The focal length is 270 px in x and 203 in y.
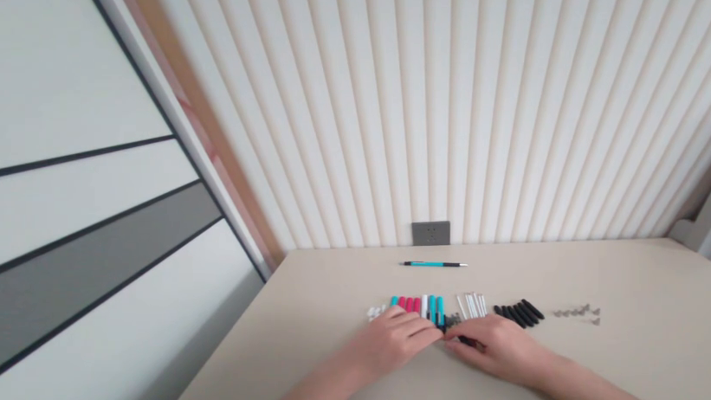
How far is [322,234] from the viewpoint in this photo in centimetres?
67.3

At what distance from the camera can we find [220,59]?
467mm

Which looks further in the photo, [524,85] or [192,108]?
[192,108]

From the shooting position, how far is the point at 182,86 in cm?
50.3

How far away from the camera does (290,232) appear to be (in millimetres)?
686

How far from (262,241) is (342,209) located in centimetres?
22.5

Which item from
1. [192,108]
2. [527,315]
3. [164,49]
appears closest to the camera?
[527,315]

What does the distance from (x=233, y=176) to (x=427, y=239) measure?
43.3 cm

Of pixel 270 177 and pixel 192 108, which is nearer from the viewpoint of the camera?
pixel 192 108

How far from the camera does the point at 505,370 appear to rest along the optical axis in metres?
0.28

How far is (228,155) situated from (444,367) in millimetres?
575

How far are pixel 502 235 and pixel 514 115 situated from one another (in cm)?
35.7

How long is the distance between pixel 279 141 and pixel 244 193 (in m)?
0.18

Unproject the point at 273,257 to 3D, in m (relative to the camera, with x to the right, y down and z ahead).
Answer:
(-0.191, 0.187, 0.748)

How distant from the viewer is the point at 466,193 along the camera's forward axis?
539 millimetres

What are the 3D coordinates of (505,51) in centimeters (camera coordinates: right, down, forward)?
(22.6, -30.2, 37.9)

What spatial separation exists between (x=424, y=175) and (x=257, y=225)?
0.41 m

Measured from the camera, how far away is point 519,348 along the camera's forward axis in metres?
0.28

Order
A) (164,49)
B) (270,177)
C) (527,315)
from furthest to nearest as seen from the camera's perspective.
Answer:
(270,177) > (164,49) > (527,315)

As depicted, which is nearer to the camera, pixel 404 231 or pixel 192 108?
pixel 192 108

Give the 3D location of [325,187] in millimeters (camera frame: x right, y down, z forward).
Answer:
(-55, -33, 587)

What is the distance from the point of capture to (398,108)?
0.46 meters

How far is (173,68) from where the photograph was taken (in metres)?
0.49
